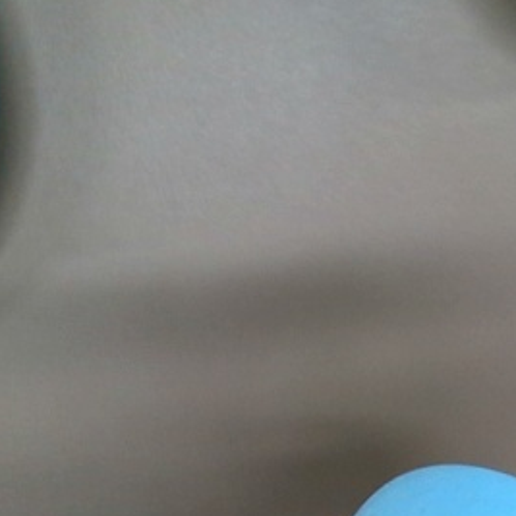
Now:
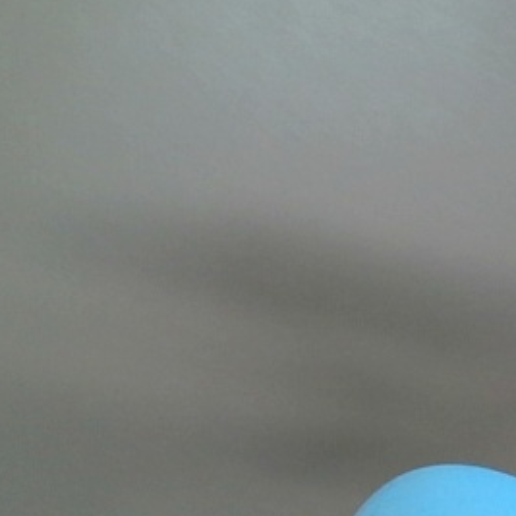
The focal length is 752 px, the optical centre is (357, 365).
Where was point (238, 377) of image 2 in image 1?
out of view
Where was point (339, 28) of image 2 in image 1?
out of view
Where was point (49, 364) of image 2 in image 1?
out of view
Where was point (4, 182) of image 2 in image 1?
out of view
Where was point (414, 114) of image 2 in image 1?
out of view
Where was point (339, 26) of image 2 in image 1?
out of view
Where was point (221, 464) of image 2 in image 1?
out of view
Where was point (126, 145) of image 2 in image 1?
out of view
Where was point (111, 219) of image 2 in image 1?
out of view
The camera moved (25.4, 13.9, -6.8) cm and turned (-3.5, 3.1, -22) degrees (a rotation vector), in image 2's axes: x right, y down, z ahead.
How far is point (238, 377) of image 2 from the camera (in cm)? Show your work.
In image 1: out of view, so can't triangulate
Depth by eye: about 43.1 cm
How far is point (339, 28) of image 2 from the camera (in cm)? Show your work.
In image 1: out of view, so can't triangulate
Depth by eye: about 37.5 cm
